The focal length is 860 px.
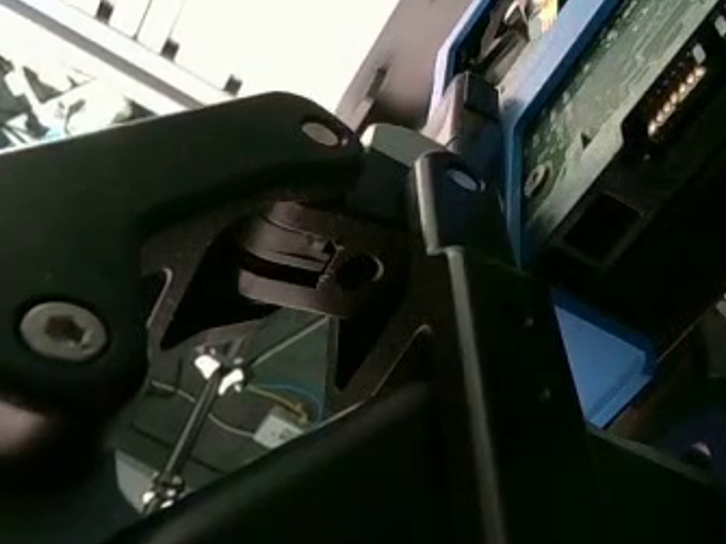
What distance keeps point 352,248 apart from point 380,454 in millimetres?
38

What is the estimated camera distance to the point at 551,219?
119 mm

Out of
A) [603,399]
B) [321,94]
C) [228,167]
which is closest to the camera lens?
[228,167]

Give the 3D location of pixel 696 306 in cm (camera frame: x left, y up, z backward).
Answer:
(-4.7, -0.5, -11.7)

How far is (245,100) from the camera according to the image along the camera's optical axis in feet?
0.360

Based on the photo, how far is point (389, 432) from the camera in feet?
0.270

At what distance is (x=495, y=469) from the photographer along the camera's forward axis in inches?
2.90

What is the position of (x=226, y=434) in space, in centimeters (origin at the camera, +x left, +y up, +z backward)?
(28.7, -34.7, -191.5)

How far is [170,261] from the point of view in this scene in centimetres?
9.4

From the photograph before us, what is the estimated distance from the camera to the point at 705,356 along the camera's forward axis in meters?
0.111

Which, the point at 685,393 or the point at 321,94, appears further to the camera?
the point at 321,94

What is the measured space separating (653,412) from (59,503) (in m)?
0.077

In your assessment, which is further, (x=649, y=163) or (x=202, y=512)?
(x=649, y=163)

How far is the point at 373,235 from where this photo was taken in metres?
0.112

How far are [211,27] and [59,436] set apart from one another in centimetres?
44.4

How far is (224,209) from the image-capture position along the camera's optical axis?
0.097m

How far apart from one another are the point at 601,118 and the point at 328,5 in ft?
1.207

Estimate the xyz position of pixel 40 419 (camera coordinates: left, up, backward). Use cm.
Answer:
(2.4, -1.1, -7.0)

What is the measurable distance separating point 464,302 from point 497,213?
2.9cm

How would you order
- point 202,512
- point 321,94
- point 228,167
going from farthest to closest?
1. point 321,94
2. point 228,167
3. point 202,512

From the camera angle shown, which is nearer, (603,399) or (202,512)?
(202,512)

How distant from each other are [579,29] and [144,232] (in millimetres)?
89

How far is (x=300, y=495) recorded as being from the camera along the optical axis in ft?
0.239
